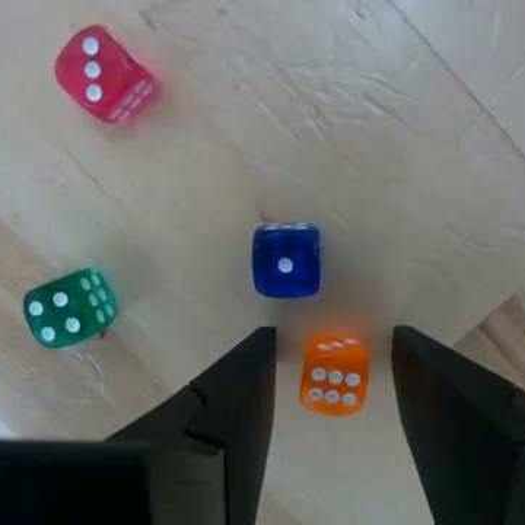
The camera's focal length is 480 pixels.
Would moving the gripper to the right take it toward the red die at pixel <110, 85>? -> no
For the red die at pixel <110, 85> to reach the location of the small blue plastic die at pixel <285, 242>, what distances along the camera's left/right, up/down and forward/back are needed? Use cm. -> 3.3cm right, 2.9cm down, 0.6cm forward
Imagine sliding the red die at pixel <110, 85> to where the small orange die at pixel <334, 381> is: how far left/right, up/down and forward/back does it go, by the camera's axes? Use cm. -> 4.3cm right, 5.8cm down, 1.0cm forward
